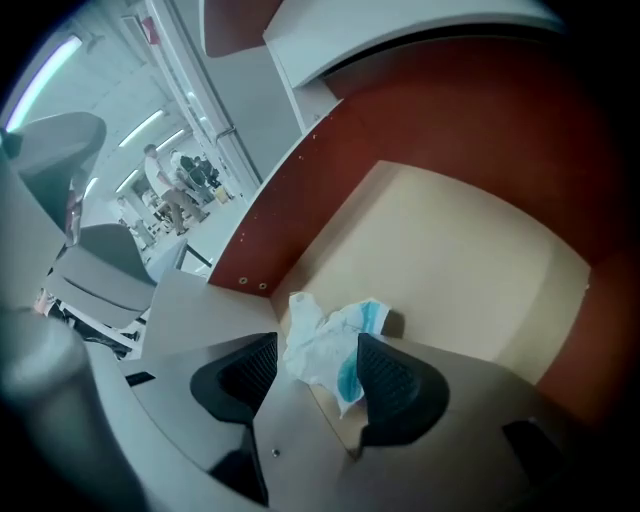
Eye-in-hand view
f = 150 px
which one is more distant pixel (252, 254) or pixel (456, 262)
pixel (252, 254)
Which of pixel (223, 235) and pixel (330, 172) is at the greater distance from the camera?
pixel (223, 235)
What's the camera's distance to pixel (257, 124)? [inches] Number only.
13.8
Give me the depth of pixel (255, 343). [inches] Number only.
2.8
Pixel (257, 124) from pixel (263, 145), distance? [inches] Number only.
2.7
